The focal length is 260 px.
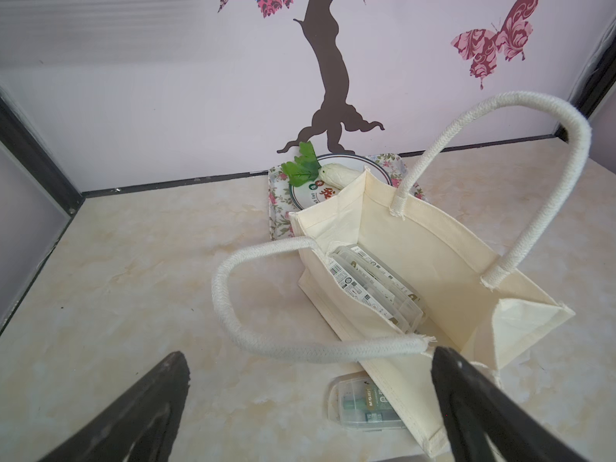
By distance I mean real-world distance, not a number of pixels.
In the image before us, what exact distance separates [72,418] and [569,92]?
110.3 cm

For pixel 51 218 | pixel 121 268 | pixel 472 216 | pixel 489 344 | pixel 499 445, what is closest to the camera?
pixel 499 445

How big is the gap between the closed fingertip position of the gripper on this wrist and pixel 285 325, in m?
0.272

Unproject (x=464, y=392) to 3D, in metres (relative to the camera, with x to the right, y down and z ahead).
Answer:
(0.047, 0.045, 0.080)

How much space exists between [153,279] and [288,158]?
0.363m

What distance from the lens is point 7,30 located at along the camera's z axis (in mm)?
374

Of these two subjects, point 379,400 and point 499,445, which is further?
point 379,400

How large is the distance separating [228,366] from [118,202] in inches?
15.99

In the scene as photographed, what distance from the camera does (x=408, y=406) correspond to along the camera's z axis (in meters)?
0.275

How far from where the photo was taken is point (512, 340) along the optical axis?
0.233m

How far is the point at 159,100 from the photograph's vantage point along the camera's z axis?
18.70 inches

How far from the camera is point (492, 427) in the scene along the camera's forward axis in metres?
0.069

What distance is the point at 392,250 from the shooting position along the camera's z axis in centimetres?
34.6

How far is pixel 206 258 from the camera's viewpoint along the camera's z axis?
1.411ft

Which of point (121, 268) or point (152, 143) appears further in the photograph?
point (152, 143)

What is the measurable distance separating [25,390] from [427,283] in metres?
0.503

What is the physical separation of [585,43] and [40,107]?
1106 millimetres

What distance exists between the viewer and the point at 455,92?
57.9 cm

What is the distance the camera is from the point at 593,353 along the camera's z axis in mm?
327

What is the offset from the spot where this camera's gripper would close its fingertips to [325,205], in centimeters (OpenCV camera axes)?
(2.1, -7.5, 19.8)

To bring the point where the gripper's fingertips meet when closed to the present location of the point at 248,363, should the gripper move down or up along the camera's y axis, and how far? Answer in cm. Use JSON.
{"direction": "down", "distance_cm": 10.8}

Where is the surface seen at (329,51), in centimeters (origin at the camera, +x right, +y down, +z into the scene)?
(4.1, -31.7, 47.7)

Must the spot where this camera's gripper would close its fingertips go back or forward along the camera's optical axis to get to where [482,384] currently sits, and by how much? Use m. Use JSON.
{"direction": "back", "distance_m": 0.021}

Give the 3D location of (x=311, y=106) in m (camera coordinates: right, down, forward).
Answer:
(0.008, -0.246, 0.537)

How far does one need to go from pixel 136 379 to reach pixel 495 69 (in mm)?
839

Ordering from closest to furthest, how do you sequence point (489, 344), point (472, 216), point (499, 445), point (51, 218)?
point (499, 445)
point (489, 344)
point (472, 216)
point (51, 218)
